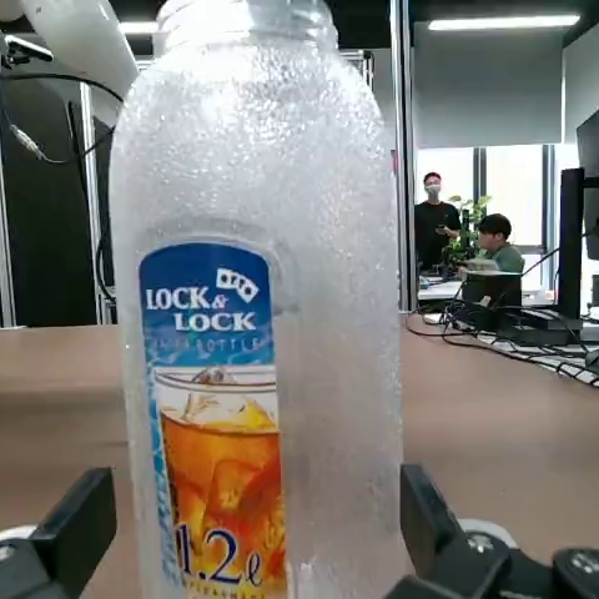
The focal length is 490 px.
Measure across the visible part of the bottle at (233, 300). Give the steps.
Real size ≈ 8.0 cm
Edges: (118, 304), (396, 295)
Size in pixels = √((396 − 118)² + (304 − 295)²) = 278 px
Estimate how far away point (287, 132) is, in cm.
11.9
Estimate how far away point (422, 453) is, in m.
0.41
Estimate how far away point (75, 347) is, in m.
0.97
